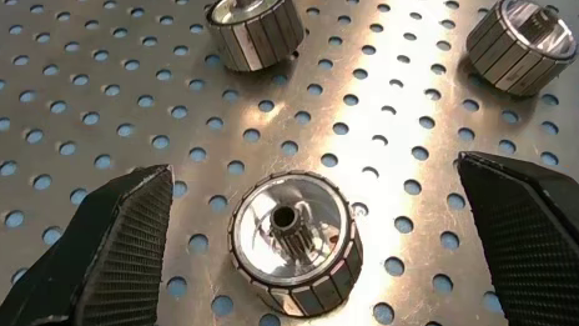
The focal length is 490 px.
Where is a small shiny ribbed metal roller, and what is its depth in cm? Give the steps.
Pixel: (257, 29)
Opposite edges: (216, 42), (296, 10)
Size in pixels = √((296 − 216)² + (42 − 10)²) = 86 px
Real size ≈ 3.3 cm
Depth = focal length × real size ÷ size in pixels = 490 × 3.3 ÷ 86 = 18.8 cm
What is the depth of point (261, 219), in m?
0.141
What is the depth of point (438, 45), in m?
0.220
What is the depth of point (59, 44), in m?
0.217
